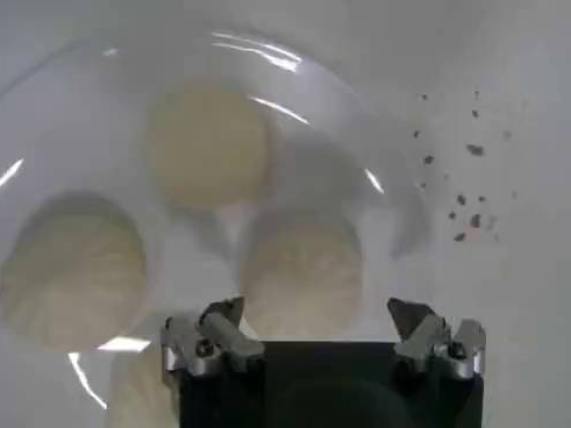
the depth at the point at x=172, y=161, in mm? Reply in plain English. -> The camera is separated from the point at x=172, y=161 by 266 mm.
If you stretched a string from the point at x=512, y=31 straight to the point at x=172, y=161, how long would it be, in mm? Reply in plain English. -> As the crow flies, the point at x=512, y=31 to the point at x=172, y=161 is 298 mm.
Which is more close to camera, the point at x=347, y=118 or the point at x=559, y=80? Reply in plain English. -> Looking at the point at x=347, y=118 and the point at x=559, y=80, the camera sits closer to the point at x=347, y=118.
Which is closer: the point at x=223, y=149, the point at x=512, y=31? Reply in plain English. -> Looking at the point at x=223, y=149 and the point at x=512, y=31, the camera sits closer to the point at x=223, y=149.
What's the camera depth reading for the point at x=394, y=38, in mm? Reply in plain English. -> The point at x=394, y=38 is at a depth of 304 mm.
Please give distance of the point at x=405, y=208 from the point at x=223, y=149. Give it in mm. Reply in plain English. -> The distance from the point at x=405, y=208 to the point at x=223, y=149 is 136 mm.
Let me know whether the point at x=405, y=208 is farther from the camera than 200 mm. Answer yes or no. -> Yes.
